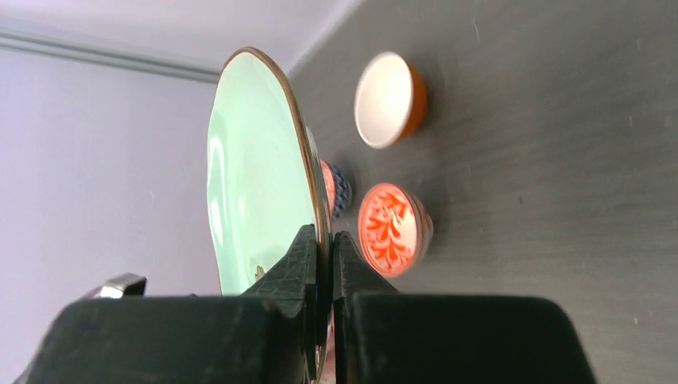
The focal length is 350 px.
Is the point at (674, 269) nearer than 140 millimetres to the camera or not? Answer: No
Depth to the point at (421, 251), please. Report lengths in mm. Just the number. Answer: 396
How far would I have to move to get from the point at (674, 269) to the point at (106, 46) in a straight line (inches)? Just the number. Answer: 37.0
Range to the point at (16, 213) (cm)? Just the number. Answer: 63.1
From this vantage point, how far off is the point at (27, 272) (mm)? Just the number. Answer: 627
